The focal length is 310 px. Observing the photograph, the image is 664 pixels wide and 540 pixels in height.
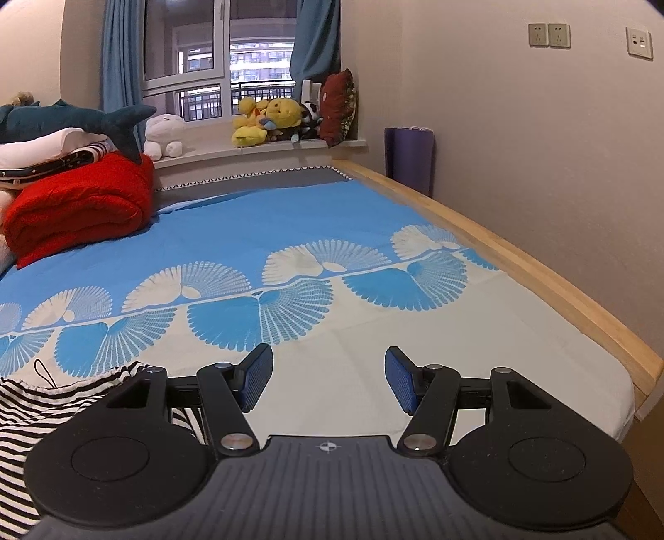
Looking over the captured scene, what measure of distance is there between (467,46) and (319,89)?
1023 mm

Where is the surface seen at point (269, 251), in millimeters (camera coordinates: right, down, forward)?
(-140, -66, 718)

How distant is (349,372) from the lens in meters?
0.405

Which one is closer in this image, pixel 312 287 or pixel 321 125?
pixel 312 287

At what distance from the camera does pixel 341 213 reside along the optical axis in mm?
914

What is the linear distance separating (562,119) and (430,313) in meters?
0.819

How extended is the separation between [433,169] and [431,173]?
0.070ft

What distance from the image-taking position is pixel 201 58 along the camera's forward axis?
1693 mm

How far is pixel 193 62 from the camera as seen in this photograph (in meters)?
1.685

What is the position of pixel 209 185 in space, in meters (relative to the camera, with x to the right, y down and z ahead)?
(-0.527, -0.410, 1.250)

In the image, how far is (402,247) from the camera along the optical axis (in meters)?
0.716

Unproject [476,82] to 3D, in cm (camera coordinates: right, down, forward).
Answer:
(58.4, -78.3, 95.3)

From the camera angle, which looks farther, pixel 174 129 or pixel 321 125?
pixel 321 125

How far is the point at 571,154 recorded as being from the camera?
2.283 ft

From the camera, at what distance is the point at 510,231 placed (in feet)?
3.349

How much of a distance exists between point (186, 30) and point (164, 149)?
4.119 feet

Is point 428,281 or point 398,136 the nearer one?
point 428,281

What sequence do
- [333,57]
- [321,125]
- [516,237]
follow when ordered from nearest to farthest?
[516,237], [321,125], [333,57]

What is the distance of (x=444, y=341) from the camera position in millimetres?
450

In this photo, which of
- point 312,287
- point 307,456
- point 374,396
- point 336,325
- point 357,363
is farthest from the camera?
point 312,287

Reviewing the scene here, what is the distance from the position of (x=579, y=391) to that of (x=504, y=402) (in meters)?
0.437

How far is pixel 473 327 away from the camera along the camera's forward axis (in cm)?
47.3

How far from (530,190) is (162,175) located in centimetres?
153.5
